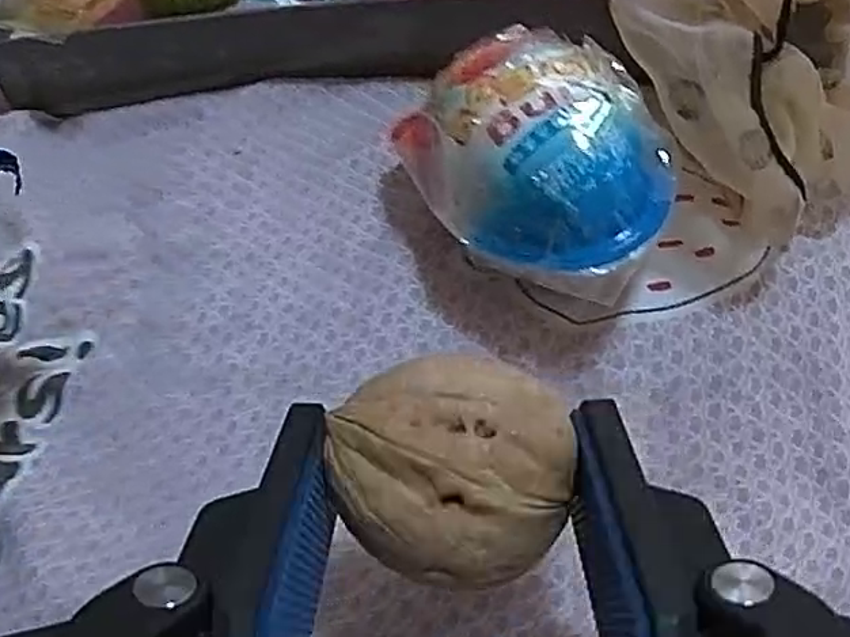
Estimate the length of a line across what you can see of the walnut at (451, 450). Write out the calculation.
True size ≈ 3.1 cm
Edge pixels: (451, 353), (451, 587)
Size in the image = 587 − 353 = 234 px
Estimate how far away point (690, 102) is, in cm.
16.6
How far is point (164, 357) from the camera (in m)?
0.19
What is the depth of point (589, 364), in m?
0.17
